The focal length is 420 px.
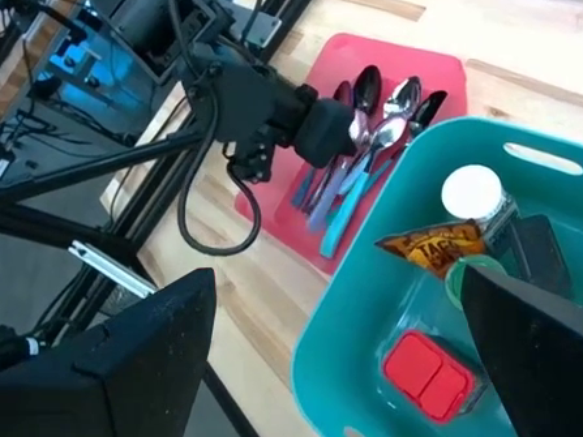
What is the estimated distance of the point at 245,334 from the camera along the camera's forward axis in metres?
0.54

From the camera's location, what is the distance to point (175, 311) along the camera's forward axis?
8.2cm

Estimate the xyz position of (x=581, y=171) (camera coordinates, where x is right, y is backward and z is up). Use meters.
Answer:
(0.216, -0.306, 0.035)

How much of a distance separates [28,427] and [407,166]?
347 mm

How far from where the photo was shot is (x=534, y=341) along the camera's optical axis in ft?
0.25

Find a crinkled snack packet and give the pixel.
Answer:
(434, 247)

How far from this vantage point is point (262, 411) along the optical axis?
1.621 ft

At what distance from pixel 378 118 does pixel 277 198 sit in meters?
0.17

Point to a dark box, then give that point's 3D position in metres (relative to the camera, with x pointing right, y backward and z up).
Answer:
(540, 247), at (0.186, -0.308, -0.021)

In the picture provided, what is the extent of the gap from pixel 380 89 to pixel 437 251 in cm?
24.9

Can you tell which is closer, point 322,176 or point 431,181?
point 431,181

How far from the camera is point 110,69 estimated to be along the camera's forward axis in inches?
104.45

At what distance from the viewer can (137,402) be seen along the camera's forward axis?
6.9 centimetres

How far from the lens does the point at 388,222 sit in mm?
373

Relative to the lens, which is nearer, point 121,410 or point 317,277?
point 121,410

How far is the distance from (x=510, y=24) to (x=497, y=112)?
111mm

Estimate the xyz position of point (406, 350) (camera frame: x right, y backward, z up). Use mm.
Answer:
(94, -342, -107)

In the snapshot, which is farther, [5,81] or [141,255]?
[5,81]

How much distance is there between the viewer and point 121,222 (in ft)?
2.45
